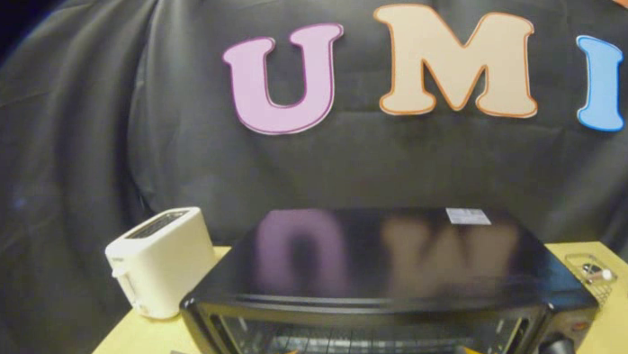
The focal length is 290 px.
Depth to point x=341, y=68, please. Use m. Tell me briefly.
=> Close to 0.624 metres.
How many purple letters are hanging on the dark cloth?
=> One
which is deeper the toaster oven near x=389, y=295 or the white toaster near x=159, y=259
Tell me briefly.
=> The white toaster, by depth.
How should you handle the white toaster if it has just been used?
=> Avoid the hot top slots; hold its sides.
Which object lies further away from the lens, point x=436, y=239 or point x=280, y=96? Answer in a sentence.
=> My answer is point x=280, y=96.
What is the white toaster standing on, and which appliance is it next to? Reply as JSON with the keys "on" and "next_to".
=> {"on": "yellow table", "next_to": "black toaster oven"}
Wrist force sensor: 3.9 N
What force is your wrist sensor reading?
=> 3.9 N
